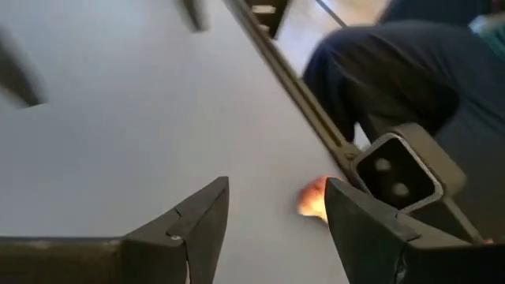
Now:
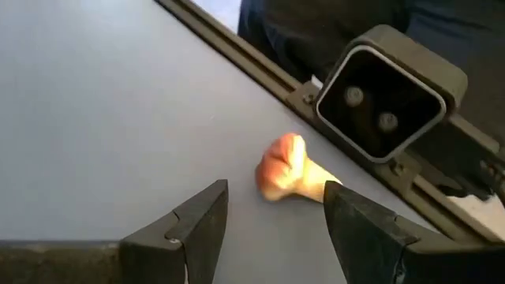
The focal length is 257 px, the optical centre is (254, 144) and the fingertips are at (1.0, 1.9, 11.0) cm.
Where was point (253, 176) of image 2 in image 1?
[295, 196]
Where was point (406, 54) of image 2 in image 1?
[425, 151]
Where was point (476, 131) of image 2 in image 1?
[463, 217]
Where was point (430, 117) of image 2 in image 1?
[429, 194]
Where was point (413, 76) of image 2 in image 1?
[424, 166]
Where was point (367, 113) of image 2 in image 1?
[389, 180]
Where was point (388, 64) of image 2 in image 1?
[410, 153]
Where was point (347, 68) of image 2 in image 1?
[383, 146]
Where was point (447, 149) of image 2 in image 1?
[440, 222]
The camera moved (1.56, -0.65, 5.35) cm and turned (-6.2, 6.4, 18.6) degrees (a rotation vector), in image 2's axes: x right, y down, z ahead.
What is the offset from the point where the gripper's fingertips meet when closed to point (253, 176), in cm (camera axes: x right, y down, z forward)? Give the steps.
Same point in image 1: (295, 196)
Lens distortion: small
With the camera's turn undone = (295, 196) rotated by (6.2, -6.4, -18.6) degrees = (276, 157)
Shift in x = 276 - 253 = 23 px
Pixels from centre = 276 - 254 = 22 px
Depth = (focal length × move right - pixels from centre × move ahead) / shift = (257 × 1.56 - 22 × 5.35) / 23 = (400.92 - 117.7) / 23 = 283.22 / 23 = 12.3 cm
Right of the camera = (x - centre x) × depth / focal length = (253 - 254) × 12.3 / 257 = 0.0 cm
Down from the camera = (y - centre y) × depth / focal length = (176 - 144) × 12.3 / 257 = 1.5 cm
From the fingertips = (right, down, depth) - fingertips = (0.0, 1.5, 12.3) - (1.0, 1.9, 11.0) = (-1.0, -0.4, 1.3) cm
Between the fingers? maybe
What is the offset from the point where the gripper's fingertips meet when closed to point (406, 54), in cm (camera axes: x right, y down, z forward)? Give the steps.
Same point in image 1: (425, 151)
Lens distortion: small
With the camera's turn undone = (425, 151) rotated by (6.2, -6.4, -18.6) degrees = (378, 76)
Shift in x = 378 - 406 = -28 px
Pixels from centre = 378 - 254 = 124 px
Depth = (focal length × move right - pixels from centre × move ahead) / shift = (257 × 1.56 - 124 × 5.35) / (-28) = (400.92 - 663.4) / (-28) = -262.48 / (-28) = 9.4 cm
Right of the camera = (x - centre x) × depth / focal length = (406 - 254) × 9.4 / 257 = 5.6 cm
Down from the camera = (y - centre y) × depth / focal length = (54 - 144) × 9.4 / 257 = -3.3 cm
From the fingertips = (right, down, depth) - fingertips = (5.6, -3.3, 9.4) - (1.0, 1.9, 11.0) = (4.6, -5.2, -1.6) cm
Between the fingers? no
